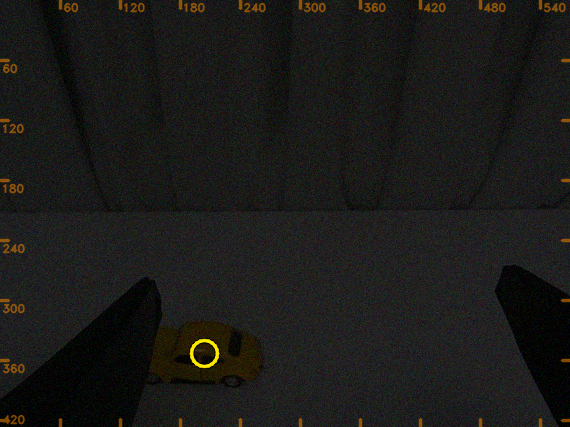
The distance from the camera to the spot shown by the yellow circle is 35 cm.
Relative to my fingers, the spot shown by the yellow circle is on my left.
